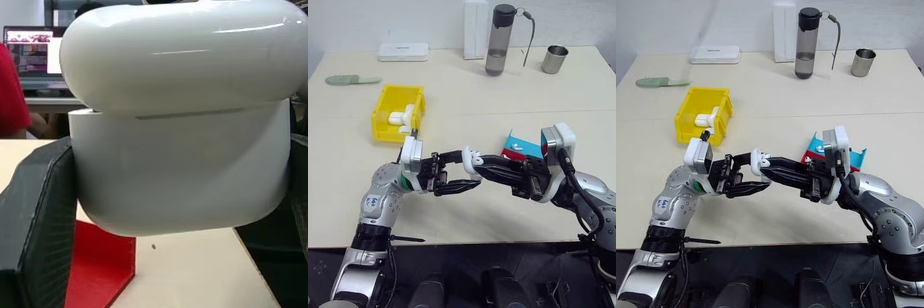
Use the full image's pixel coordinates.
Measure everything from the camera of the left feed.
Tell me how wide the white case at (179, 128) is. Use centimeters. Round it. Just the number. 5
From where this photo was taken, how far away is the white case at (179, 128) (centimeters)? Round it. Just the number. 8
